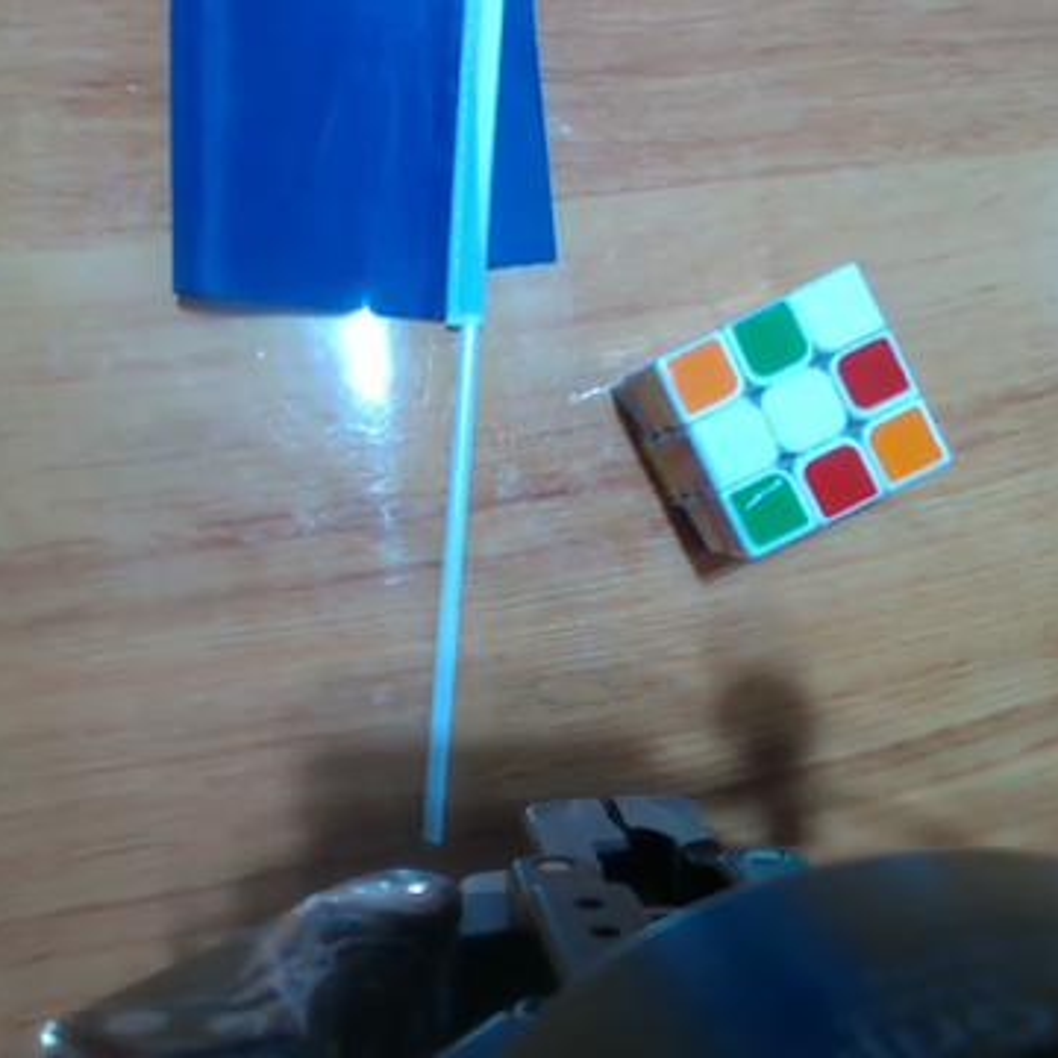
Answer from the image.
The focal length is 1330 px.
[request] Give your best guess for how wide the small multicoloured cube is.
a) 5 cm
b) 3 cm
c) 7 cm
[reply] c
